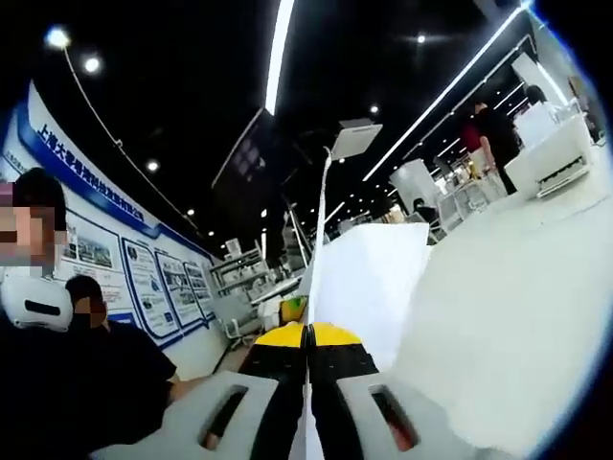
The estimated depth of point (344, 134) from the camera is 2.92 metres.
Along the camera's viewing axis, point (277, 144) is 0.77 metres out.
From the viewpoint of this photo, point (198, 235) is 4.64 metres away.
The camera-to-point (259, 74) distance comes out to 1.72 metres.
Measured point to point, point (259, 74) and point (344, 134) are 1.67 metres apart.
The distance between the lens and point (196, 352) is 2.04 metres.
